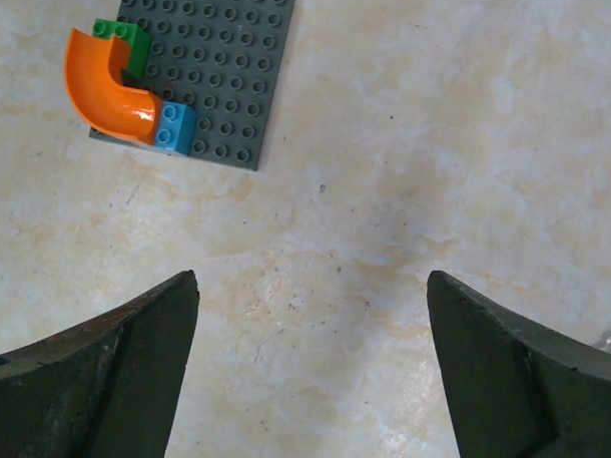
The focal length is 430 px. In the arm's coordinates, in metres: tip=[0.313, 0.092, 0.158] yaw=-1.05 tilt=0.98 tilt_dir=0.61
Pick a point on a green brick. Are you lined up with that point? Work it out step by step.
Green brick: pixel (130, 32)
Going straight down, the gripper lands at: (343, 274)
Gap right in the image: about -0.141 m
Gap up in the image: about 0.162 m
Image right, in the arm's axes = (cos(yaw), sin(yaw)) = (cos(-1.05), sin(-1.05)) = (0.498, -0.867)
Image up, in the arm's axes = (-sin(yaw), cos(yaw)) = (0.867, 0.498)
Move = gap right * image right + gap up * image up = -0.141 * (0.498, -0.867) + 0.162 * (0.867, 0.498) = (0.070, 0.203) m
Goal = tip + move = (0.313, 0.092) + (0.070, 0.203) = (0.383, 0.295) m
Distance to move = sqrt(0.070^2 + 0.203^2) = 0.215 m
Lined up (within 0.02 m)? 0.215 >= 0.02, so no
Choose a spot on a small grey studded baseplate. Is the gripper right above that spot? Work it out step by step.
Small grey studded baseplate: pixel (215, 24)
Going straight down, the gripper lands at: (343, 274)
Gap right in the image: about -0.089 m
Gap up in the image: about 0.176 m
Image right, in the arm's axes = (cos(yaw), sin(yaw)) = (cos(-1.05), sin(-1.05)) = (0.498, -0.867)
Image up, in the arm's axes = (-sin(yaw), cos(yaw)) = (0.867, 0.498)
Move = gap right * image right + gap up * image up = -0.089 * (0.498, -0.867) + 0.176 * (0.867, 0.498) = (0.108, 0.165) m
Goal = tip + move = (0.313, 0.092) + (0.108, 0.165) = (0.421, 0.257) m
Distance to move = sqrt(0.108^2 + 0.165^2) = 0.197 m
Lined up (within 0.02 m)? 0.197 >= 0.02, so no
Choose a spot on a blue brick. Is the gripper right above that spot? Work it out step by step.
Blue brick: pixel (177, 117)
Going straight down, the gripper lands at: (343, 274)
Gap right in the image: about -0.106 m
Gap up in the image: about 0.101 m
Image right, in the arm's axes = (cos(yaw), sin(yaw)) = (cos(-1.05), sin(-1.05)) = (0.498, -0.867)
Image up, in the arm's axes = (-sin(yaw), cos(yaw)) = (0.867, 0.498)
Move = gap right * image right + gap up * image up = -0.106 * (0.498, -0.867) + 0.101 * (0.867, 0.498) = (0.035, 0.142) m
Goal = tip + move = (0.313, 0.092) + (0.035, 0.142) = (0.348, 0.234) m
Distance to move = sqrt(0.035^2 + 0.142^2) = 0.146 m
Lined up (within 0.02 m)? 0.146 >= 0.02, so no
